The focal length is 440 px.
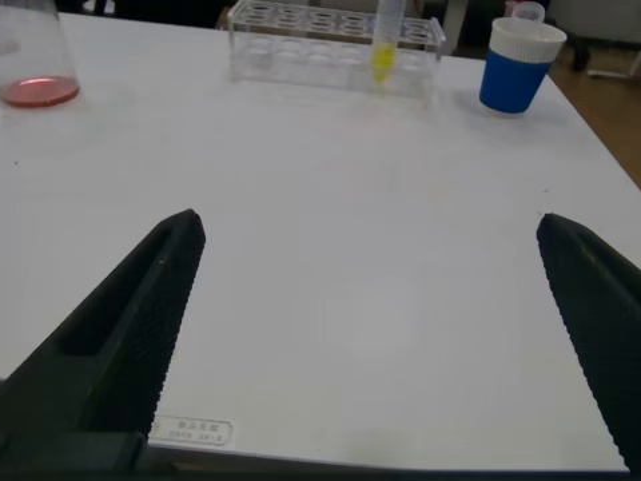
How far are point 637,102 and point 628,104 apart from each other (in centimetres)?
10.0

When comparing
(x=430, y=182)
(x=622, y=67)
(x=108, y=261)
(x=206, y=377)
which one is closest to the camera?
(x=206, y=377)

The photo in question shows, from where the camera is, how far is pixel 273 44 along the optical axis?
1.904ft

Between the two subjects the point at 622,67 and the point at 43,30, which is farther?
the point at 622,67

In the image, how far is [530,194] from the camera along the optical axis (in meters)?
0.388

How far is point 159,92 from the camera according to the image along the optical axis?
48.7 centimetres

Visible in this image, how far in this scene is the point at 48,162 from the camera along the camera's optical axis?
0.377 metres

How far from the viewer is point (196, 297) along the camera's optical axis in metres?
0.280

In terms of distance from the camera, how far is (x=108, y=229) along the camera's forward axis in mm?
321

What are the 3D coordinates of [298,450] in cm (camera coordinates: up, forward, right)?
(-10.4, 21.3, -1.1)

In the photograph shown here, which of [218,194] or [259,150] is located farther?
[259,150]

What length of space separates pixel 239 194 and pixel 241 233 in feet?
0.156

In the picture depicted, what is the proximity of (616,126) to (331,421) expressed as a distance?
2542 millimetres

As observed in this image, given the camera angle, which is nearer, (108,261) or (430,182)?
(108,261)

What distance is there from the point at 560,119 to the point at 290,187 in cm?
35.1

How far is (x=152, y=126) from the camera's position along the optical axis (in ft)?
1.418

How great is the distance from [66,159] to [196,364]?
0.803 ft

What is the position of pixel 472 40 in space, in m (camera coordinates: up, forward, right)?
(1.381, 2.954, 1.051)

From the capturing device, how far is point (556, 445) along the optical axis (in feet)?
0.723

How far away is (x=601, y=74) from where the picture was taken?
2625 millimetres

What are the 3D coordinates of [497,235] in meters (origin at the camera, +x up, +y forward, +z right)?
(0.004, 0.342, 0.143)

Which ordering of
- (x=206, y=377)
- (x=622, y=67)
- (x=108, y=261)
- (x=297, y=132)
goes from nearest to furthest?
(x=206, y=377) → (x=108, y=261) → (x=297, y=132) → (x=622, y=67)

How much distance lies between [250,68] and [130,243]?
303 millimetres
